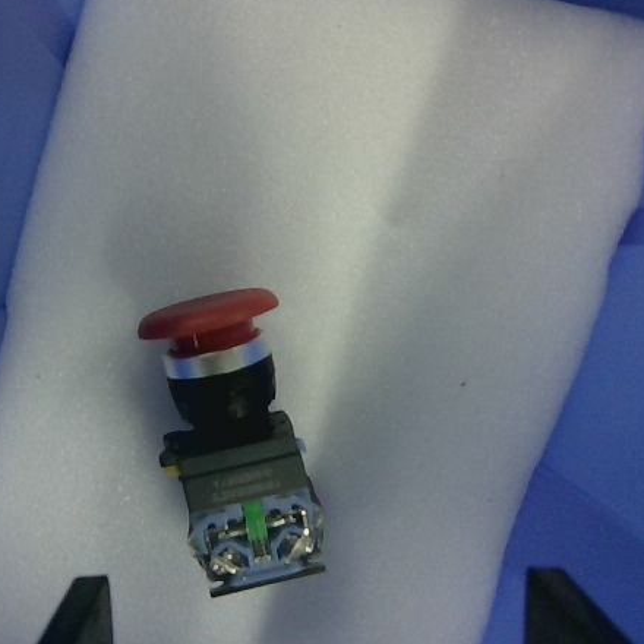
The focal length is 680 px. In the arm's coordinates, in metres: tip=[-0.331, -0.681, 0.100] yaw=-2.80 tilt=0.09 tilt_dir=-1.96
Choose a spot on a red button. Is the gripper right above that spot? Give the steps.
Red button: at (212, 322)
Going straight down, the gripper lands at: (301, 547)
Offset right in the image ≈ -0.022 m
Offset up in the image ≈ 0.062 m
Image right, in the arm's axes = (cos(yaw), sin(yaw)) = (cos(-2.80), sin(-2.80)) = (-0.942, -0.335)
Image up, in the arm's axes = (-sin(yaw), cos(yaw)) = (0.335, -0.942)
Move = offset right · image right + offset up · image up = -0.022 · (-0.942, -0.335) + 0.062 · (0.335, -0.942) = (0.041, -0.051) m
Goal = tip + move = (-0.331, -0.681) + (0.041, -0.051) = (-0.290, -0.732) m
Length of the move = √(0.041² + (-0.051)²) = 0.065 m
Lined up (within 0.02 m)? 0.065 ≥ 0.02, so no
